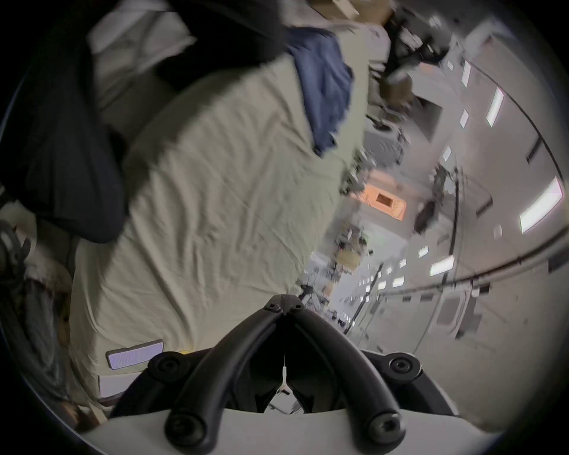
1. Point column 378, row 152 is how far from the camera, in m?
2.385
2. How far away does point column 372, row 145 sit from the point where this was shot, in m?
2.363
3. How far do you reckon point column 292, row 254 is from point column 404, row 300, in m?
7.733
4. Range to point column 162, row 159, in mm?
167
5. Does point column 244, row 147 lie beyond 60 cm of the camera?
no
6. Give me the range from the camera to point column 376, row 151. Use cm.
240.8
